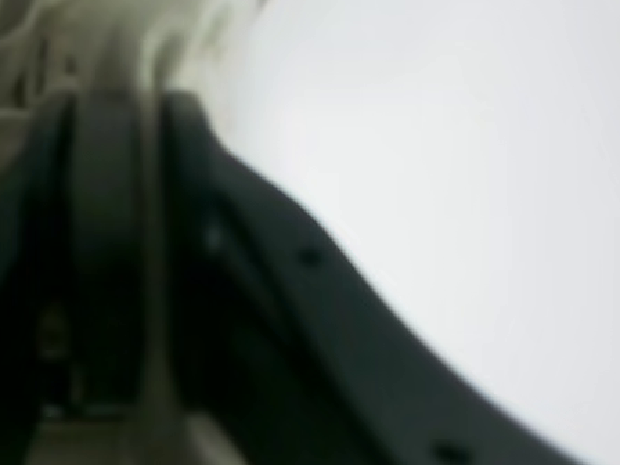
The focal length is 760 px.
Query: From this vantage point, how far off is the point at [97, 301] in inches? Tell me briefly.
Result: The camera is 3.7 inches from the point at [97, 301].
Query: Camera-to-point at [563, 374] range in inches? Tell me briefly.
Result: About 12.5 inches.
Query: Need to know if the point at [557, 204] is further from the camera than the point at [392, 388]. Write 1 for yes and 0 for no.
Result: 1
